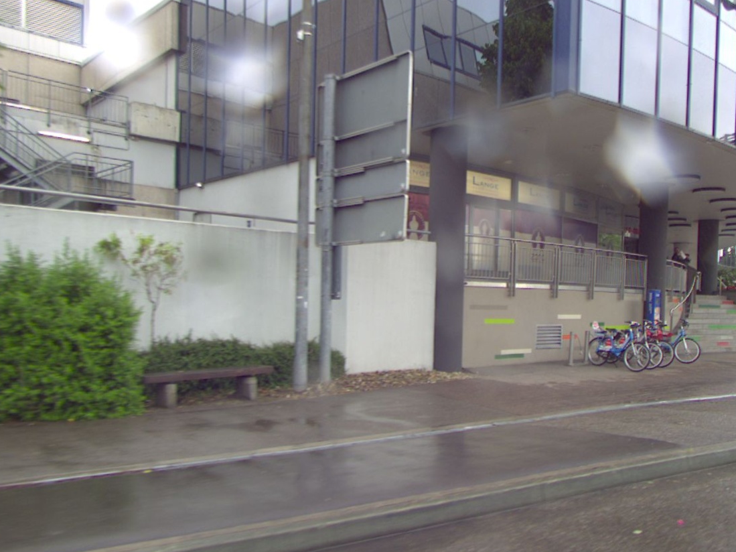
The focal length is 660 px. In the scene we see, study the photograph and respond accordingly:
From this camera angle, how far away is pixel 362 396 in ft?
33.8

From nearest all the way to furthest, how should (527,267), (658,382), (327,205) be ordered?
1. (327,205)
2. (658,382)
3. (527,267)

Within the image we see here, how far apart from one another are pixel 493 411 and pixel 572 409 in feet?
4.04

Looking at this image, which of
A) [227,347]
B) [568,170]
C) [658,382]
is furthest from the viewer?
[568,170]

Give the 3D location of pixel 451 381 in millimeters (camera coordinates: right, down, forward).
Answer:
(1535, 1866, 12136)

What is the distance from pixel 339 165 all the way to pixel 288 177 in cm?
666

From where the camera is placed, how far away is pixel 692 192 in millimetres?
21663

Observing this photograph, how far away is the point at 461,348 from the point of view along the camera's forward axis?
14.0 m

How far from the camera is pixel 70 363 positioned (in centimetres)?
834

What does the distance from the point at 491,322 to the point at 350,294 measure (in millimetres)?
4165

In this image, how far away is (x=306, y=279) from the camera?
12.4 metres

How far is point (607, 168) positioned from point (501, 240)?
11.0 ft

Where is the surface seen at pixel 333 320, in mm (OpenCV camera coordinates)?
(-637, 811, 12413)

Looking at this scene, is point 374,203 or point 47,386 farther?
point 374,203

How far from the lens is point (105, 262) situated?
33.2 ft

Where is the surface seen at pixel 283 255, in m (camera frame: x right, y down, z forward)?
(-1.53, -0.35, 12.19)

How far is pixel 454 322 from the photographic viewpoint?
13881 millimetres

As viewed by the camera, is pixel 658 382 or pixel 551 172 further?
pixel 551 172

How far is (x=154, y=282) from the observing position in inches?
415

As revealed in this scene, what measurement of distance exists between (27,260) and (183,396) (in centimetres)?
290

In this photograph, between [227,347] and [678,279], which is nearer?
[227,347]

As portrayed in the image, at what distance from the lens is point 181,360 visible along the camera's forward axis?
10414mm

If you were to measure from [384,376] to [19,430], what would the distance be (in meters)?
6.30
